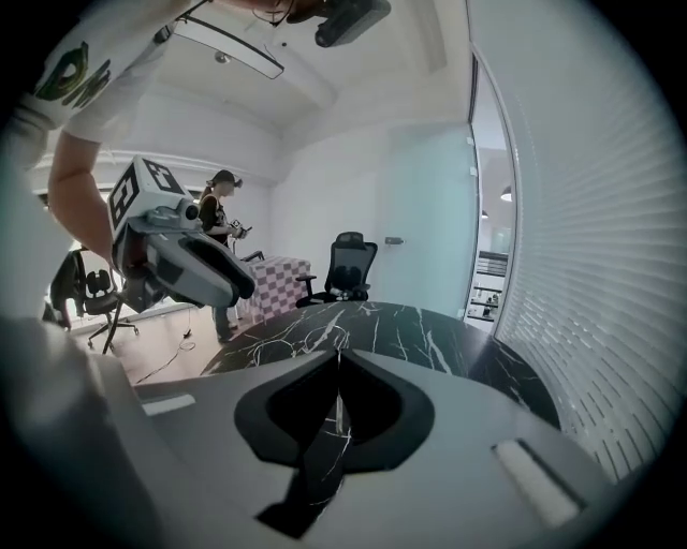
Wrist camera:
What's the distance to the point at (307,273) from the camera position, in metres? Approximately 1.745 metres.
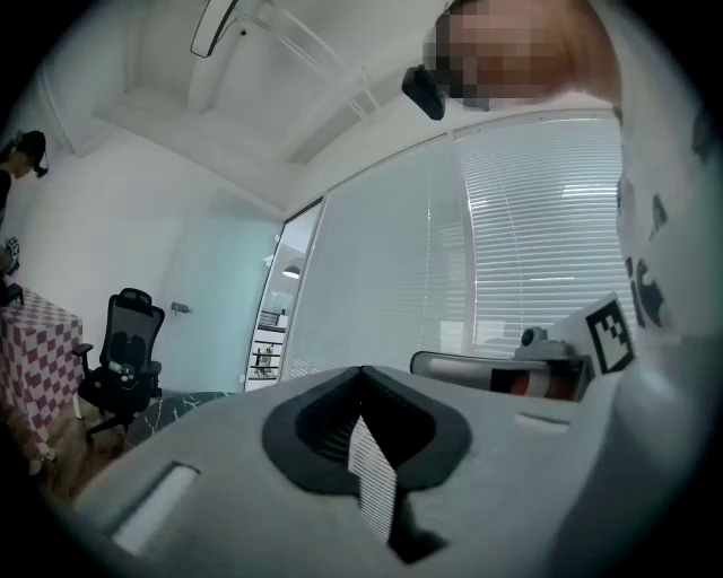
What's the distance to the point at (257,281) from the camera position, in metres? Approximately 1.881 metres.
